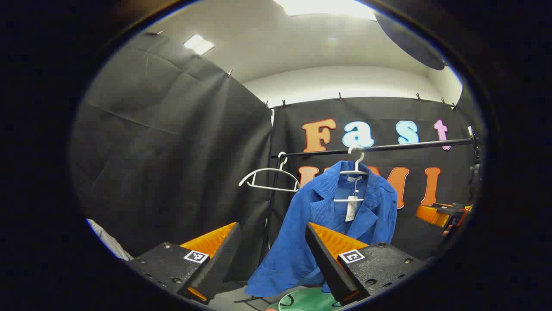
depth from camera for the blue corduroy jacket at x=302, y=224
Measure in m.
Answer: 0.337 m
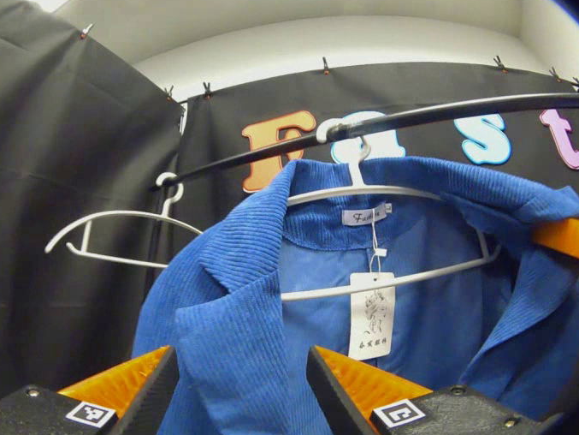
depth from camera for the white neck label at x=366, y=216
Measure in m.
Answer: 0.269 m
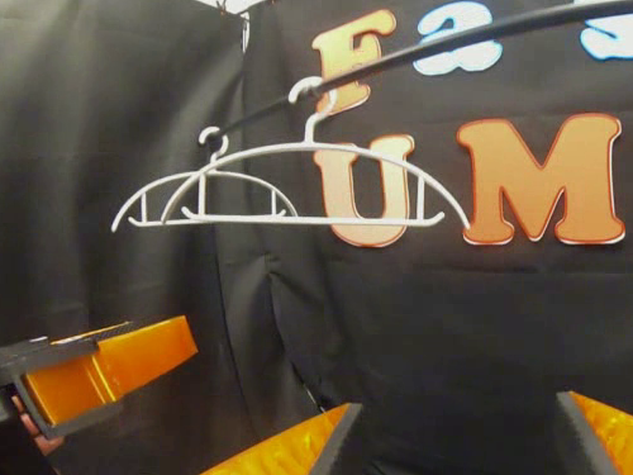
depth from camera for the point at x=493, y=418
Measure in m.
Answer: 0.940 m
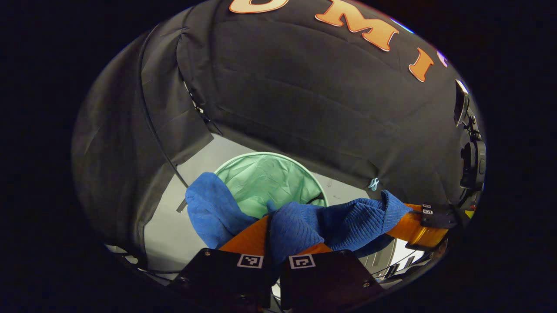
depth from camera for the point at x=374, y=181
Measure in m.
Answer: 1.033 m
